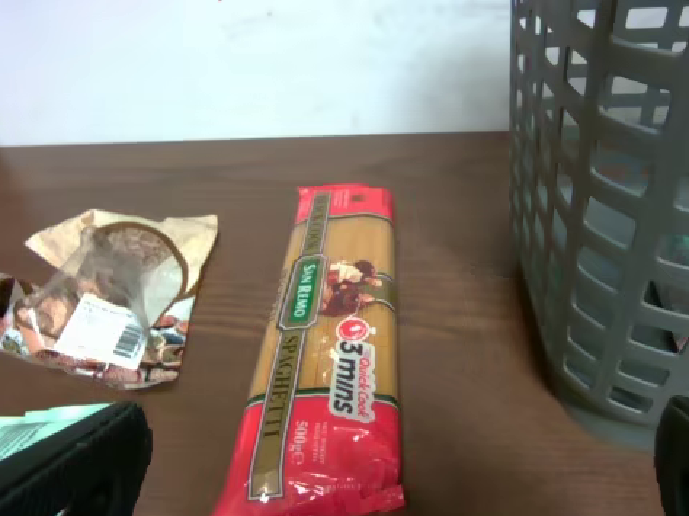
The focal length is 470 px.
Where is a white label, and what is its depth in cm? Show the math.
Position in the image: (102, 336)
Opposite edges: (69, 320), (143, 351)
Size in pixels = √((143 - 69)² + (351 - 320)²) = 80 px
Real size ≈ 5.0 cm
Depth = focal length · real size / size in pixels = 470 · 5.0 / 80 = 29.4 cm
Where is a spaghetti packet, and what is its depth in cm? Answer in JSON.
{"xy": [316, 464], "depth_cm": 22.5}
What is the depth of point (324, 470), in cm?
22.3
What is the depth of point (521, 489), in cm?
24.2
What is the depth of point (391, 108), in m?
0.59
